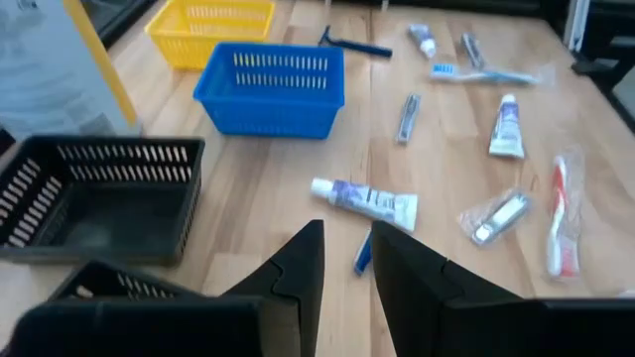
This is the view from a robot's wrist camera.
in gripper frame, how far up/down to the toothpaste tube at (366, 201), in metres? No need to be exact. It's 0.06 metres down.
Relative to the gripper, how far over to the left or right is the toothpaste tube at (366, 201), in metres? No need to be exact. 0.03 metres right, more or less.
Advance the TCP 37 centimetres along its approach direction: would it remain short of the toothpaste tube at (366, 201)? Nope
